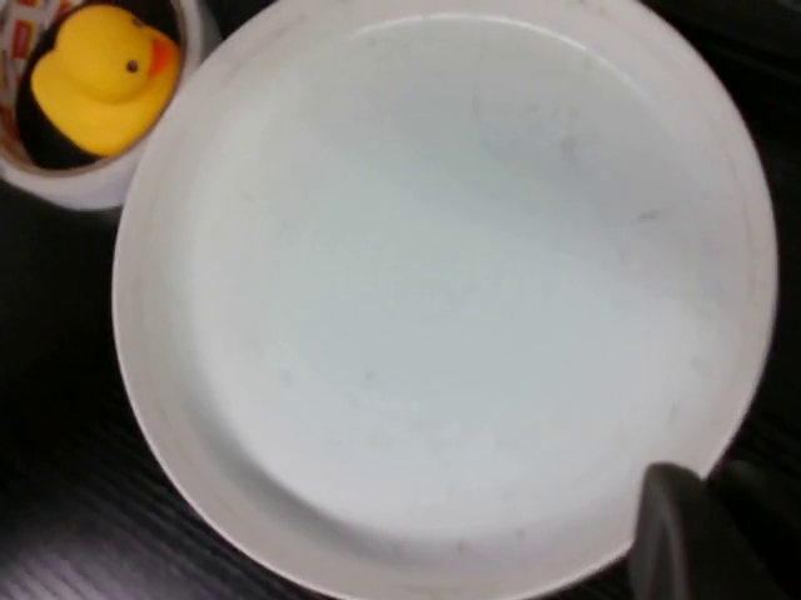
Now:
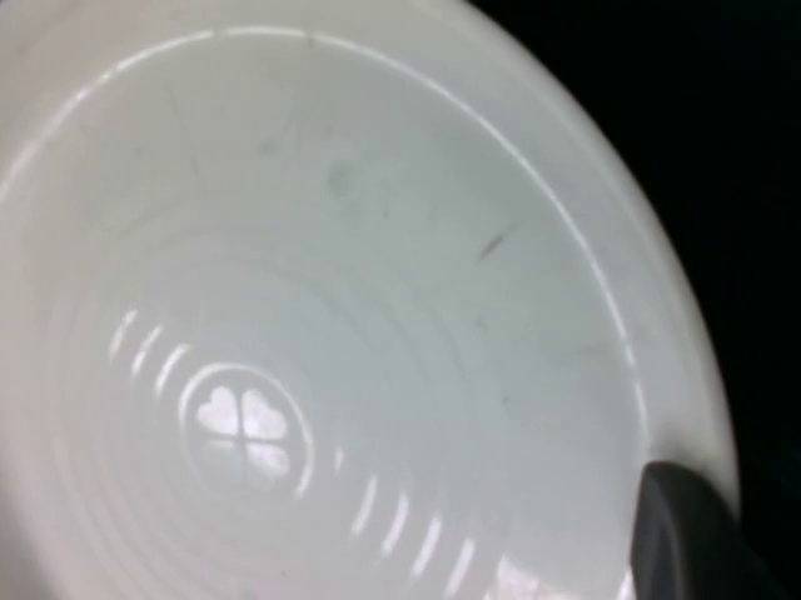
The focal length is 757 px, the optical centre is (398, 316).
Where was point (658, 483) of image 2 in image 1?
on the gripper
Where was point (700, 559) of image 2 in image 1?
on the gripper
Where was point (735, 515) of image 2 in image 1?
on the gripper
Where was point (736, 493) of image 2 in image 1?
on the gripper
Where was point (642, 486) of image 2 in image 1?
on the gripper
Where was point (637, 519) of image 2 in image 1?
on the gripper
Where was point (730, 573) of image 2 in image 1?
on the gripper
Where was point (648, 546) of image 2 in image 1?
on the gripper
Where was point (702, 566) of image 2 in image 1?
on the gripper
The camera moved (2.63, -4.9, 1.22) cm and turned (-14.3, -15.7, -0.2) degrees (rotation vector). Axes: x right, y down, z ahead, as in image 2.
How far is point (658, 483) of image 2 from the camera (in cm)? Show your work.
Match in image 1: it moves with the camera, so can't triangulate
Depth ≈ 10.9 cm
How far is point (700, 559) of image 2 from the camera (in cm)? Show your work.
Match in image 1: it moves with the camera, so can't triangulate
Depth ≈ 8.9 cm
